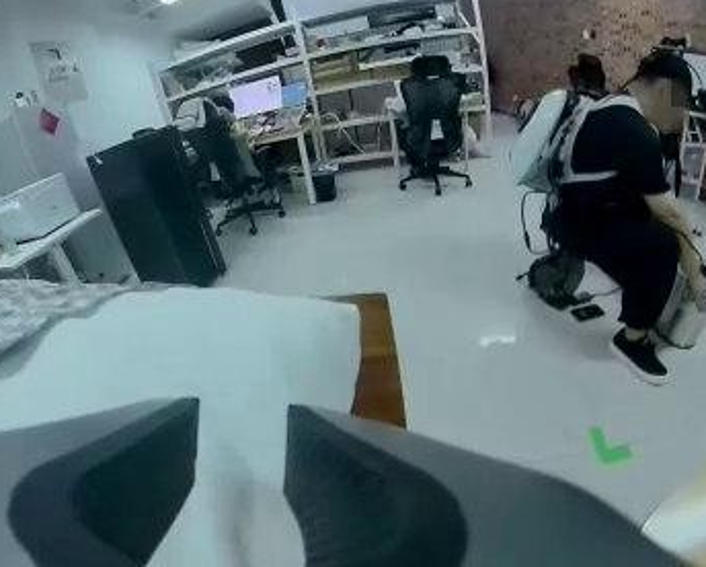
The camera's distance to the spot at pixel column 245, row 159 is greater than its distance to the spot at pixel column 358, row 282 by 0.41 m.
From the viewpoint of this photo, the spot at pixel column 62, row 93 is 1.45 m away.
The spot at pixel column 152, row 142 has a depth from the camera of 1.27 m.
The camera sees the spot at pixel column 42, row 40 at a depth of 1.15 m.
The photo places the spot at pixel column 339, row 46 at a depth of 2.72 m.
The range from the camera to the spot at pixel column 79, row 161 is 1.45 m.
